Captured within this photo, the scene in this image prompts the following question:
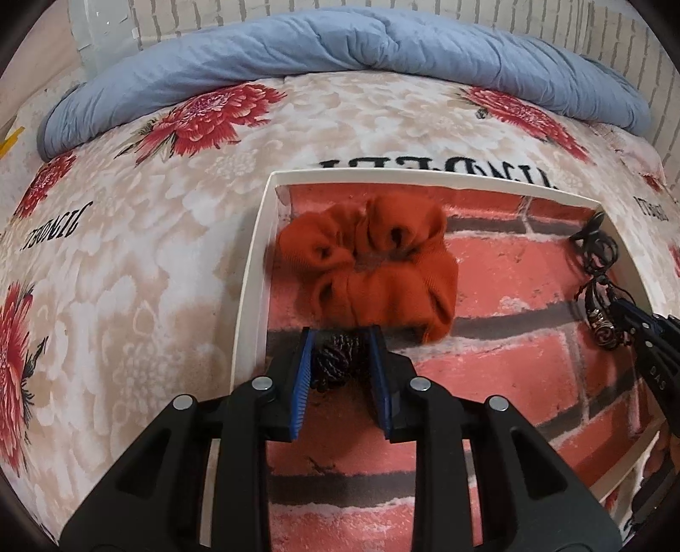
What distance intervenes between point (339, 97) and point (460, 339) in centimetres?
34.5

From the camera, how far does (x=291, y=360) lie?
89 millimetres

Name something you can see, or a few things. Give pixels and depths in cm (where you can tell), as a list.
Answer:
- dark twisted hair tie (335, 359)
- white-rimmed tray (251, 271): 12.1 cm
- blue duvet (340, 51): 36.6 cm
- orange scrunchie (374, 263): 12.7 cm
- floral bedspread (127, 263): 16.2 cm

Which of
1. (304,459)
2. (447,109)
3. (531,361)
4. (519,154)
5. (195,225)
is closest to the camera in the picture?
(304,459)

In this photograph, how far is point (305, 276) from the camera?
0.476 feet

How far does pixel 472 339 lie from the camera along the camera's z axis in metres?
0.132

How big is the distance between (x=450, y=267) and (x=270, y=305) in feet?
0.326

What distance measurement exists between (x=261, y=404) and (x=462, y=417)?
0.198 ft

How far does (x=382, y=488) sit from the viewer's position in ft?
0.298

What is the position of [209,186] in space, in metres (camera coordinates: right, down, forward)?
(-0.119, -0.077, 0.210)

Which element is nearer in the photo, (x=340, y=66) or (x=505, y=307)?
(x=505, y=307)

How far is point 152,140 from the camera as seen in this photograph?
0.959 ft

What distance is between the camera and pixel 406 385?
7.5 centimetres

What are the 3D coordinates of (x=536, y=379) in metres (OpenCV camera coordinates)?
(0.119, 0.066, 0.116)

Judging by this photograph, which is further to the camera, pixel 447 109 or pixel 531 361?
pixel 447 109

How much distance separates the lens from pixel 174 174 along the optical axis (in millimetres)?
227

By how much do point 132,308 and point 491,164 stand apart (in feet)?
1.140

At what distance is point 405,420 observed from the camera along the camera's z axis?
64 mm
